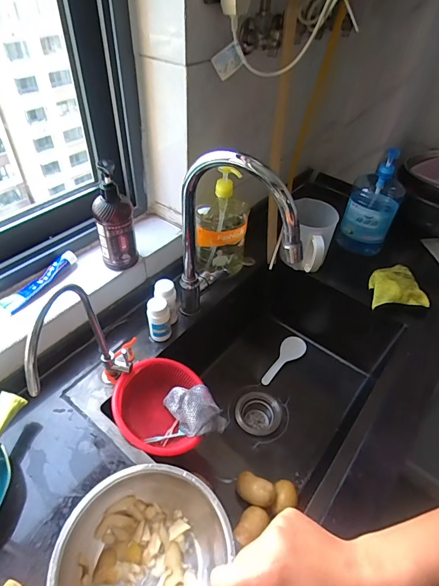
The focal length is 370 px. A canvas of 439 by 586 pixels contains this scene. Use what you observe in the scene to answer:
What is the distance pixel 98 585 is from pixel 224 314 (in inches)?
25.63

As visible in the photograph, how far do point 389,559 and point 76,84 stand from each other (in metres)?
0.81

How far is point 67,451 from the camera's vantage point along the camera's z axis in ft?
1.91

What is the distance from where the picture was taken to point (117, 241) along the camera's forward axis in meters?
0.69

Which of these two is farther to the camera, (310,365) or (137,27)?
(310,365)

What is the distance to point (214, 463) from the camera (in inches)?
48.42

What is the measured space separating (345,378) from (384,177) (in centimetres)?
49.4

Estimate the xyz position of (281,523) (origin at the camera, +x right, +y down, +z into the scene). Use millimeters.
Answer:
(53, 195, 317)

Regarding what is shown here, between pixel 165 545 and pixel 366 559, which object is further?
pixel 165 545

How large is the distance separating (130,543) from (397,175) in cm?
105.5

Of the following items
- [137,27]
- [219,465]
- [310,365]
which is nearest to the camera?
[137,27]

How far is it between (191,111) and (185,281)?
599 millimetres

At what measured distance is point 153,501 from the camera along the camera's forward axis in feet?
1.71

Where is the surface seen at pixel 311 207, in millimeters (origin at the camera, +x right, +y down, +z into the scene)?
(230, -213, 905)

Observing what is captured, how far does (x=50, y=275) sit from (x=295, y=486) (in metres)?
0.63

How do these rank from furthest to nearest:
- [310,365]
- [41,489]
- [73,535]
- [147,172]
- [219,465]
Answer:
[219,465] > [310,365] > [147,172] > [41,489] > [73,535]

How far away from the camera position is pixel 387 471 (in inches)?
23.04

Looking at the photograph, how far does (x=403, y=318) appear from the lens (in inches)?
31.69

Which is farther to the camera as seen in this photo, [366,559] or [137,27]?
[137,27]

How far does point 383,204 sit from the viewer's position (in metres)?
0.88

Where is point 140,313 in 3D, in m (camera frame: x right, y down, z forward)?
(-0.170, 0.044, 0.790)

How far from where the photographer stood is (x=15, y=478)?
1.832 feet

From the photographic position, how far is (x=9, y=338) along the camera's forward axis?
617 mm
